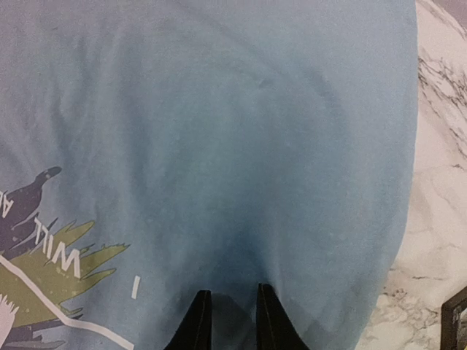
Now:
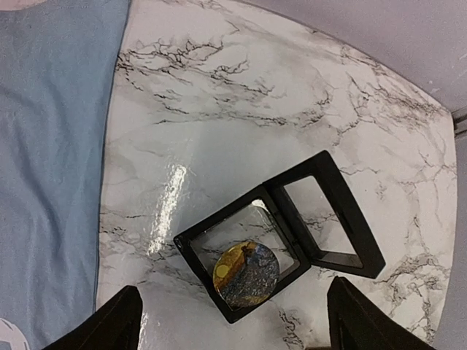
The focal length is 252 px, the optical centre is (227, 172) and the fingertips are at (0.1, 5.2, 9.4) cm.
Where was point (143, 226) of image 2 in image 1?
[422, 290]
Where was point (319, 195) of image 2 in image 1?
out of view
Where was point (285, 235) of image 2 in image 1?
out of view
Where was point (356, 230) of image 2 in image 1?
out of view
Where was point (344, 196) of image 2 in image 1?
out of view
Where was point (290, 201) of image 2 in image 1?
out of view
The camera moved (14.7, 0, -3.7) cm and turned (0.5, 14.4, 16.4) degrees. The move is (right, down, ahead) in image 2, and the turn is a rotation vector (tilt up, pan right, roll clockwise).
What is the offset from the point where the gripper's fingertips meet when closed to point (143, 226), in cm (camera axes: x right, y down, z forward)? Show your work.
Match in image 1: (422, 290)
Lens distortion: too large to triangulate
Depth by eye ≈ 15.7 cm
Right of the camera ≈ -5.5 cm
Down from the camera ≈ 3.5 cm
From the fingertips = (right, down, depth) - fingertips = (-5.5, 3.5, 15.7) - (0.1, 5.2, 9.4) = (-5.6, -1.7, 6.3) cm
Between the fingers? no
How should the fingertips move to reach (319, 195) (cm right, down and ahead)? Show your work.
Match in image 1: out of view, so can't triangulate
Depth by eye ≈ 18.3 cm
Right of the camera ≈ 7.0 cm
Down from the camera ≈ 1.7 cm
From the fingertips = (right, down, depth) - fingertips = (7.0, 1.7, 18.3) - (0.1, 5.2, 9.4) = (6.9, -3.5, 8.9) cm
Between the fingers? no
